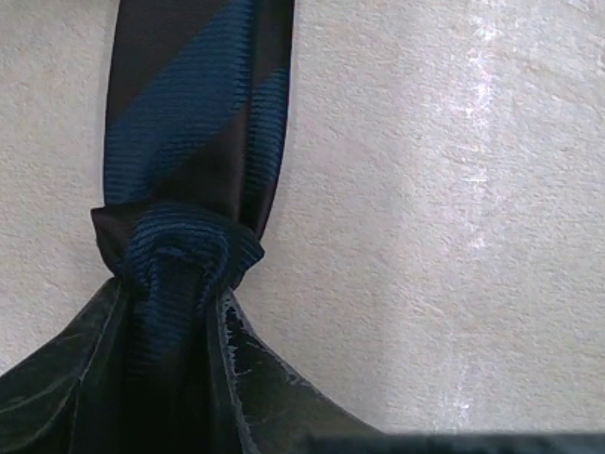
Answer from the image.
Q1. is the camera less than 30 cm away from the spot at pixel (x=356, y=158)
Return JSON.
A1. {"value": true}

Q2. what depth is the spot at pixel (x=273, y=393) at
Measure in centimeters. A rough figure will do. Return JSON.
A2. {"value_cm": 9}

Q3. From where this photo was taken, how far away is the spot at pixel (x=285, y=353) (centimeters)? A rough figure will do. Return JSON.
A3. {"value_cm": 16}

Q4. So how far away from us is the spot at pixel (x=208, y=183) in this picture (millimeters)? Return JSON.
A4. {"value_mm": 141}

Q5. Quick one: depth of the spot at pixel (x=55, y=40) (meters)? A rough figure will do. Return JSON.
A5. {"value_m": 0.15}

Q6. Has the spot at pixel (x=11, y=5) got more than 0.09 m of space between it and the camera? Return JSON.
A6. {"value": true}

